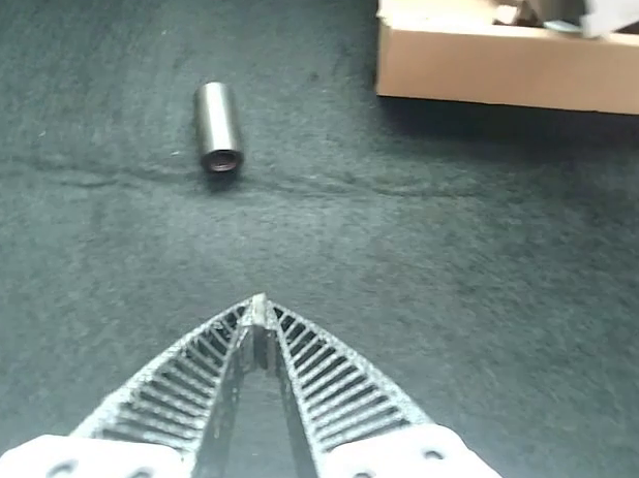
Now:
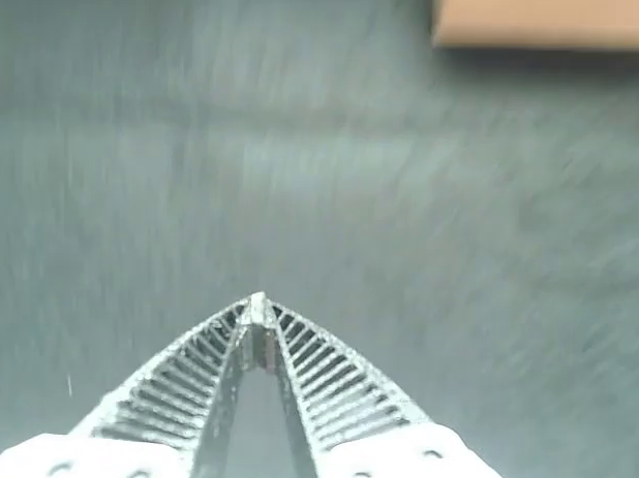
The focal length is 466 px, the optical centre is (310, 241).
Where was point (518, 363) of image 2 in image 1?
hidden
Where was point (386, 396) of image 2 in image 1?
on the gripper
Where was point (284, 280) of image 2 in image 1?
hidden
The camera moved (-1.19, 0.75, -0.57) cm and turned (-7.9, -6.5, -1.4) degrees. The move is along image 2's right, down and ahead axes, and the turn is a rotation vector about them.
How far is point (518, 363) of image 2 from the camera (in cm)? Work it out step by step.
In image 1: hidden, so can't triangulate
Estimated depth ≈ 15.9 cm
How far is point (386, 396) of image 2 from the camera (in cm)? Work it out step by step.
In image 1: it moves with the camera, so can't triangulate
Estimated depth ≈ 8.9 cm
